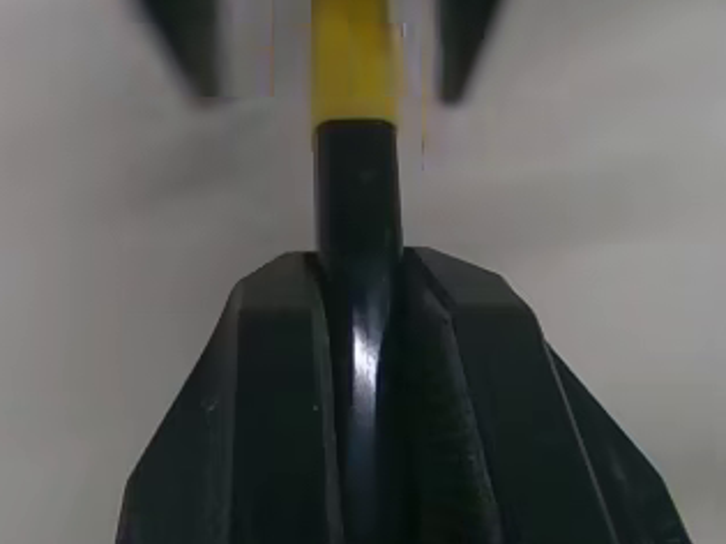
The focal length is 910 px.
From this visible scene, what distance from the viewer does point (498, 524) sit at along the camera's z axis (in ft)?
0.21

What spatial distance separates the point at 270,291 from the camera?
87 millimetres

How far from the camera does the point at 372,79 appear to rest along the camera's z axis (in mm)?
103

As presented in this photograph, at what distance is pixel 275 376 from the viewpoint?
0.07m

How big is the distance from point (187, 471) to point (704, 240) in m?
0.11

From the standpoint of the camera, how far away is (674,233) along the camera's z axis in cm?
15.2

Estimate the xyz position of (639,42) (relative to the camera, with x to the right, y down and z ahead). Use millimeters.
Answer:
(48, -40, 161)

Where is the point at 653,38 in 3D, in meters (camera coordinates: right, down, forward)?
(0.050, -0.041, 0.160)

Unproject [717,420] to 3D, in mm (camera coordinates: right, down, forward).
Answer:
(53, 22, 143)

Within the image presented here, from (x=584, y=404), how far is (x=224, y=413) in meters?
0.03

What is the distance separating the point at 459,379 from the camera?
0.239 feet

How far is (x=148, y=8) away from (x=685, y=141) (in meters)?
0.10

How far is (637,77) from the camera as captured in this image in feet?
0.52

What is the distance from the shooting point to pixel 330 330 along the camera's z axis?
0.301 ft

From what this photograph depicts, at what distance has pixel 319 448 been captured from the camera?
0.07 meters
